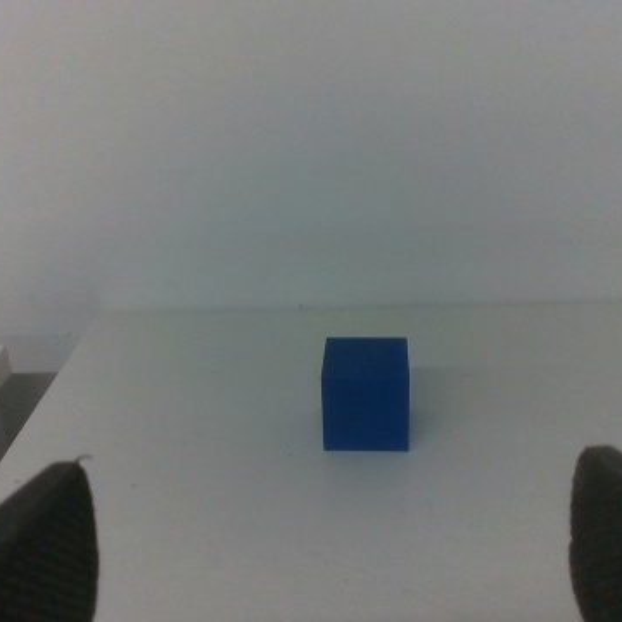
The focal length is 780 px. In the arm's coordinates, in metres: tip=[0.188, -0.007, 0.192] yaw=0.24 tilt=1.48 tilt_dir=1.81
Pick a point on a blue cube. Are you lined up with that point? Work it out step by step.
Blue cube: pixel (367, 393)
Spot straight below the gripper: below the picture
Gap right in the picture ≈ 0.031 m
Gap up in the picture ≈ 0.279 m
Picture right, in the arm's axes = (cos(yaw), sin(yaw)) = (cos(0.24), sin(0.24)) = (0.971, 0.238)
Picture up, in the arm's axes = (-sin(yaw), cos(yaw)) = (-0.238, 0.971)
Move = gap right × picture right + gap up × picture up = 0.031 × (0.971, 0.238) + 0.279 × (-0.238, 0.971) = (-0.036, 0.278) m
New position = tip + move = (0.188, -0.007) + (-0.036, 0.278) = (0.152, 0.271) m
Length of the move = √((-0.036)² + 0.278²) = 0.280 m
Lined up (within 0.02 m)? 0.280 ≥ 0.02, so no
